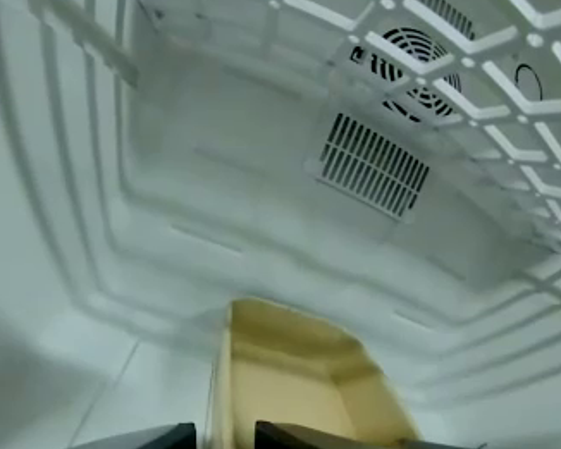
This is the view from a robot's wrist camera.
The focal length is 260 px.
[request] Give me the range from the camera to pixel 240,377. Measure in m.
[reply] About 0.136 meters
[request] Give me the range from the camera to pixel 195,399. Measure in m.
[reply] About 0.139 meters
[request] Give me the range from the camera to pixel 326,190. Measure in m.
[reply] About 0.206 meters
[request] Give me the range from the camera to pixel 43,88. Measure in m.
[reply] About 0.074 meters
